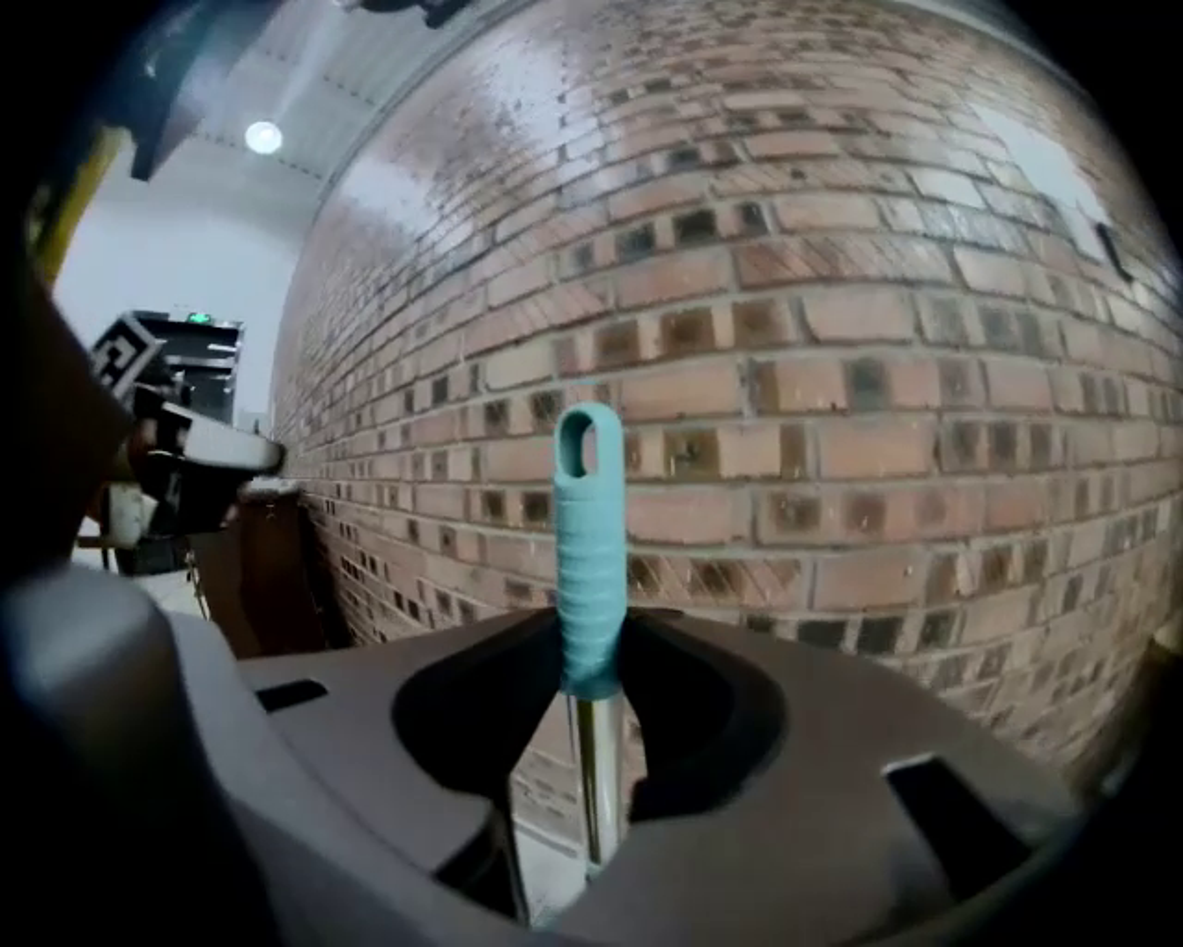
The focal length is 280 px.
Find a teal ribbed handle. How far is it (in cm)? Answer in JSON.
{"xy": [588, 502], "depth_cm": 8.9}
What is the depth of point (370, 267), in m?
0.577
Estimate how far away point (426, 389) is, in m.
0.418
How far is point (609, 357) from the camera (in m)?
0.274
